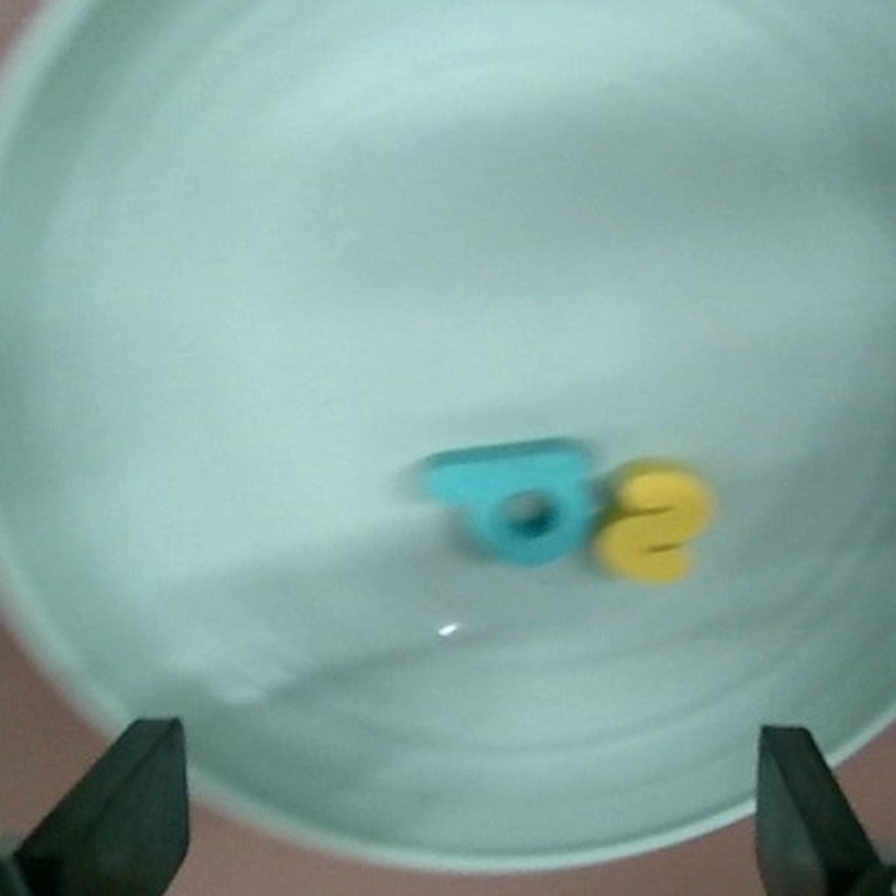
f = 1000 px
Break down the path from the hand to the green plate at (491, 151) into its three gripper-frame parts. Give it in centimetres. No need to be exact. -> Right by 0 cm / up by 10 cm / forward by 3 cm.
